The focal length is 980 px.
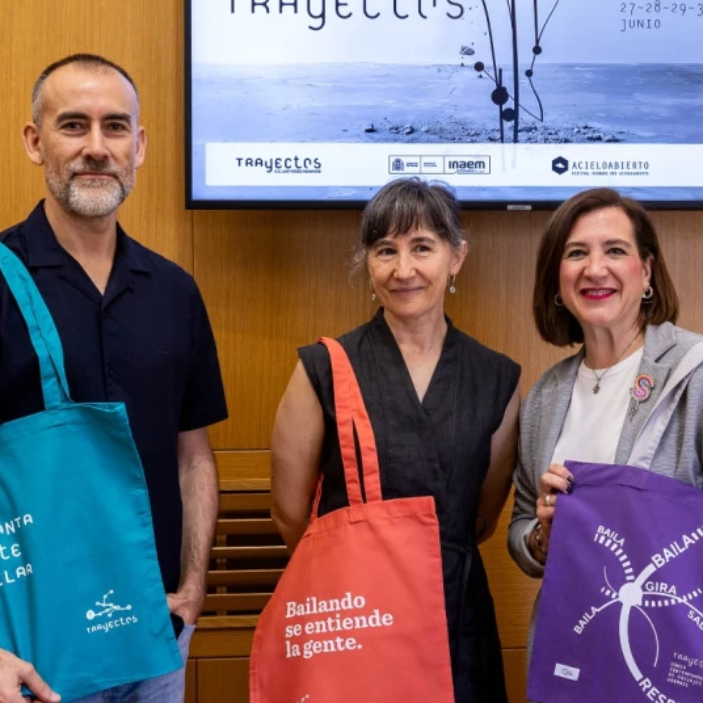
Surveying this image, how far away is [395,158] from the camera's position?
2.36 meters

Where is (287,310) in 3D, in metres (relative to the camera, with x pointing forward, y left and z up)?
(2.53, 0.16, 0.11)

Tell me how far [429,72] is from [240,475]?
3.63ft

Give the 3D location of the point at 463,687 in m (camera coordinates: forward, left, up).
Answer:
(1.81, -0.21, -0.62)

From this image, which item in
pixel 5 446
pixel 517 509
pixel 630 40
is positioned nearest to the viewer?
pixel 5 446

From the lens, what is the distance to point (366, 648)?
171cm

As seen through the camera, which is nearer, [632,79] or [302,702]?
[302,702]

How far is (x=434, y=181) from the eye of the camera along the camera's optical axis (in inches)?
85.3

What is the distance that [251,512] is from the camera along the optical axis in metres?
2.52

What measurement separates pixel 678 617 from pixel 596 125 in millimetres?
1282

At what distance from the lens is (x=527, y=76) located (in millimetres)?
2354

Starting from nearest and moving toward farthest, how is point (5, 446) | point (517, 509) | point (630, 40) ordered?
1. point (5, 446)
2. point (517, 509)
3. point (630, 40)

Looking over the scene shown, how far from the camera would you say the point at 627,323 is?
1.76 meters

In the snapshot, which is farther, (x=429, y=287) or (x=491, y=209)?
(x=491, y=209)

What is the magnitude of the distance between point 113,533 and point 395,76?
134 centimetres

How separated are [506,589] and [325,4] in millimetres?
1525

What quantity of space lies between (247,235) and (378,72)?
0.53 m

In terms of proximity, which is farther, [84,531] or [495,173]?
[495,173]

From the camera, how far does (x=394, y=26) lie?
236 centimetres

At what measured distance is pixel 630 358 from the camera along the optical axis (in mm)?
1745

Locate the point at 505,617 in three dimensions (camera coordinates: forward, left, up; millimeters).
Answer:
(2510, -396, -682)

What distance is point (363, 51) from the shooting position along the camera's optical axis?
236 cm

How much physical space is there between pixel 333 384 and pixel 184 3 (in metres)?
1.10
